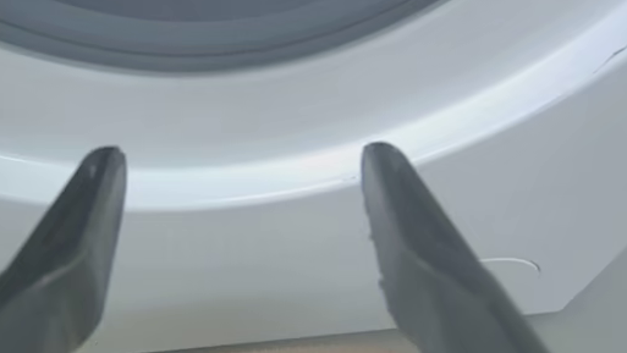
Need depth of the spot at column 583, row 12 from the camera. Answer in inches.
11.3 in.
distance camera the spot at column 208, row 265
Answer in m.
0.380 m.
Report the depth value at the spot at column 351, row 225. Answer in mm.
368 mm.
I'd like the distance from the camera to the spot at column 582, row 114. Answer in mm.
317 mm.
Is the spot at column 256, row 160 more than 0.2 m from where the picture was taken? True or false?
True.
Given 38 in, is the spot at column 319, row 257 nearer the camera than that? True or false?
True.
